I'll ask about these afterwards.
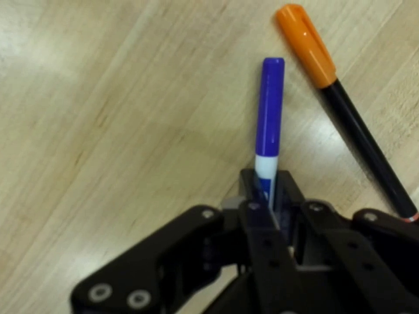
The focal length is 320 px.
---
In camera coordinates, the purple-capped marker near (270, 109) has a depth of 15.0 centimeters.
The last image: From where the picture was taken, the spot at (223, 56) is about 15.0 centimeters away.
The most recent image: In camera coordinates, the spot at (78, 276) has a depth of 17.3 centimeters.
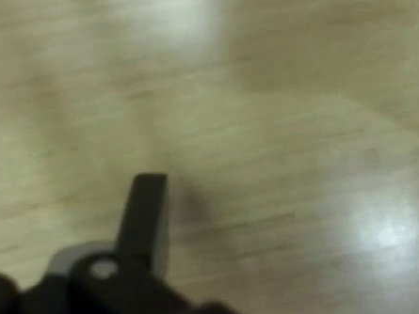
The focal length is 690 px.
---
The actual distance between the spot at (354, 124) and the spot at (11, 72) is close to 7.7 centimeters.
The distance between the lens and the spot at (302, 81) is 15.1 centimeters.
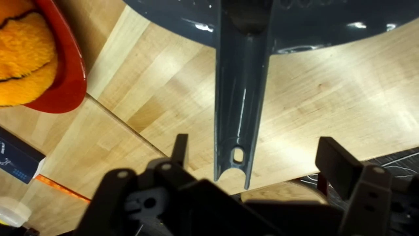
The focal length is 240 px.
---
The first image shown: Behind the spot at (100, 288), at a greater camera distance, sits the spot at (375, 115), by 8.5 centimeters.
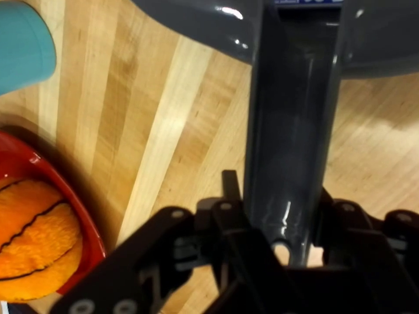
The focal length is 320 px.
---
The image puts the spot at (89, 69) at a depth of 27.7 centimeters.
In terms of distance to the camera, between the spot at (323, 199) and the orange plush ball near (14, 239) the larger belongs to the orange plush ball near (14, 239).
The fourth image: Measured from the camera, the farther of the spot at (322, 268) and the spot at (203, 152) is the spot at (203, 152).
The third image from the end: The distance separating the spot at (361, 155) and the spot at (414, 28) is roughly 3.1 centimeters.
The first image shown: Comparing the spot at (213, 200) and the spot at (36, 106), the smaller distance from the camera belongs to the spot at (36, 106).
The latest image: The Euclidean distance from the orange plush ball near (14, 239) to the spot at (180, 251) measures 27.2 centimeters.
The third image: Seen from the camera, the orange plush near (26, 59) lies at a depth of 23.4 centimeters.
